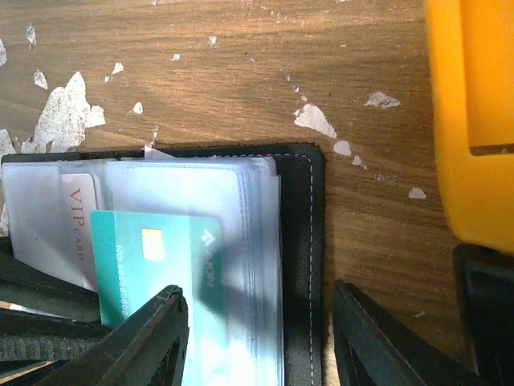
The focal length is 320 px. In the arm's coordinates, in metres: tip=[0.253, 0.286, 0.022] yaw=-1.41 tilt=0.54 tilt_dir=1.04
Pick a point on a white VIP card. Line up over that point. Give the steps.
White VIP card: pixel (77, 185)
Where the gripper would land: (259, 302)
Error right in the image ≈ -0.082 m
Error up in the image ≈ 0.034 m
Image right, in the arm's axes = (cos(yaw), sin(yaw)) = (cos(-1.41), sin(-1.41)) = (0.160, -0.987)
Image up, in the arm's axes = (-sin(yaw), cos(yaw)) = (0.987, 0.160)
Move = error right × image right + error up × image up = -0.082 × (0.160, -0.987) + 0.034 × (0.987, 0.160) = (0.020, 0.086) m
New position = tip + move = (0.253, 0.286) + (0.020, 0.086) = (0.273, 0.372) m
Distance to move = √(0.020² + 0.086²) = 0.088 m
Lined up to begin with (within 0.02 m)? 0.088 ≥ 0.02, so no
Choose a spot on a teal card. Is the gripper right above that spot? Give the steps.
Teal card: pixel (147, 252)
Where the gripper would land: (259, 302)
Error right in the image ≈ -0.041 m
Error up in the image ≈ 0.012 m
Image right, in the arm's axes = (cos(yaw), sin(yaw)) = (cos(-1.41), sin(-1.41)) = (0.160, -0.987)
Image up, in the arm's axes = (-sin(yaw), cos(yaw)) = (0.987, 0.160)
Move = error right × image right + error up × image up = -0.041 × (0.160, -0.987) + 0.012 × (0.987, 0.160) = (0.005, 0.042) m
New position = tip + move = (0.253, 0.286) + (0.005, 0.042) = (0.258, 0.328) m
Distance to move = √(0.005² + 0.042²) = 0.042 m
Lined up (within 0.02 m)? 0.042 ≥ 0.02, so no
